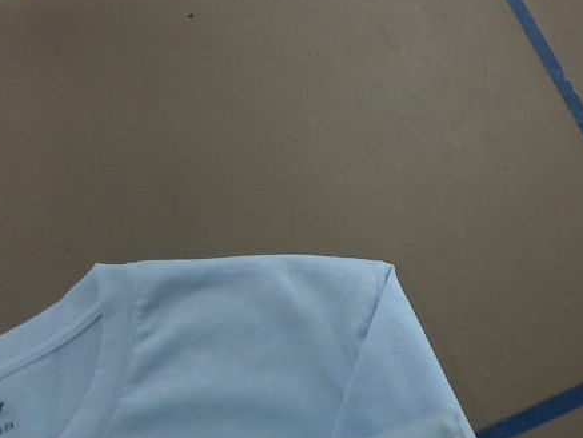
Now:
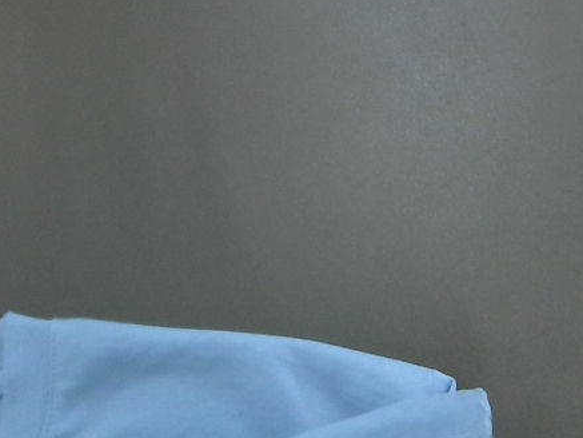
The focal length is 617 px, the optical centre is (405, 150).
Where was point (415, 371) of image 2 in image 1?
[367, 264]
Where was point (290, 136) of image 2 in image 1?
[268, 125]
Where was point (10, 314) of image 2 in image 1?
[96, 264]
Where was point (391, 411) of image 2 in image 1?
[353, 288]
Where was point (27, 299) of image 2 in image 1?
[107, 254]
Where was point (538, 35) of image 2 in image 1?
[434, 31]
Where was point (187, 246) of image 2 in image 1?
[208, 206]
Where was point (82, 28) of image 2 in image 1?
[112, 70]
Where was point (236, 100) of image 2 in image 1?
[228, 105]
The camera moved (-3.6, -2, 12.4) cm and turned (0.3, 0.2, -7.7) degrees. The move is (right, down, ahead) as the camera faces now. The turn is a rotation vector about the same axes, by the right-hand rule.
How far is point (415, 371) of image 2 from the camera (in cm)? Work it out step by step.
Same point in image 1: (367, 264)
Lens distortion: small
With the camera's turn undone = (367, 264) rotated by (-0.3, -0.2, 7.7) degrees = (350, 261)
Parallax in y = 261 - 371 = -110 px
Pixels from centre = 261 - 150 = 111 px
Depth = (focal length * move down - pixels from centre * move ahead) / parallax = (617 * (-2) - 111 * 12.4) / (-110) = (-1234 - 1376.4) / (-110) = -2610.4 / (-110) = 23.7 cm
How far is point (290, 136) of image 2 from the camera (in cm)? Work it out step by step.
Same point in image 1: (268, 125)
Lens distortion: small
With the camera's turn undone = (268, 125) rotated by (-0.3, -0.2, 7.7) degrees = (270, 110)
Parallax in y = 110 - 136 = -26 px
Pixels from centre = 110 - 150 = -40 px
Depth = (focal length * move down - pixels from centre * move ahead) / parallax = (617 * (-2) - (-40) * 12.4) / (-26) = (-1234 - (-496)) / (-26) = -738 / (-26) = 28.4 cm
